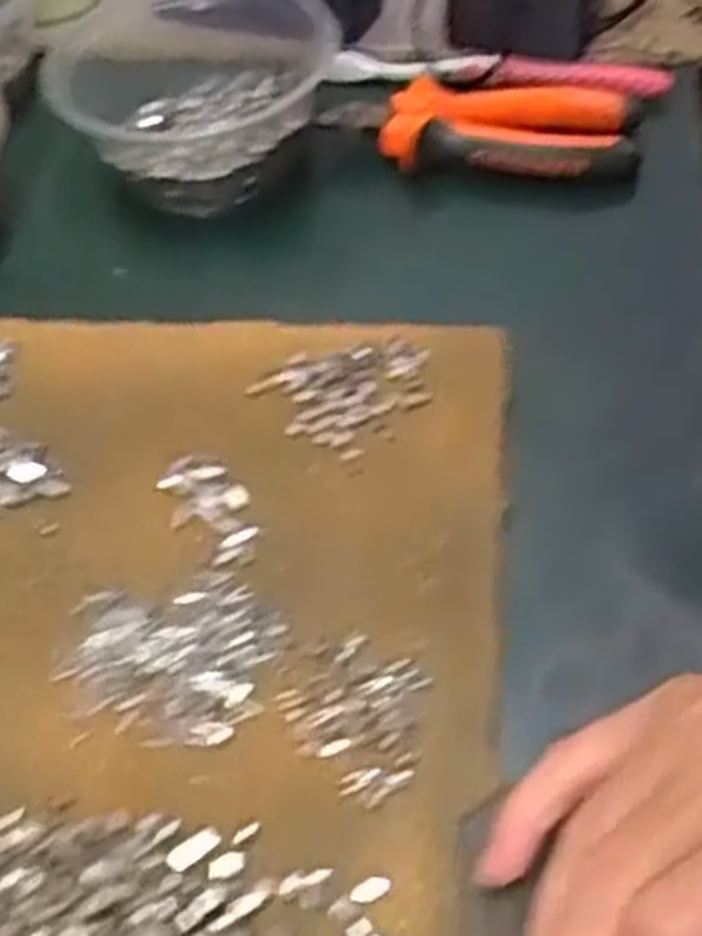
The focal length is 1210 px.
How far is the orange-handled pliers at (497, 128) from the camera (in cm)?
60.2
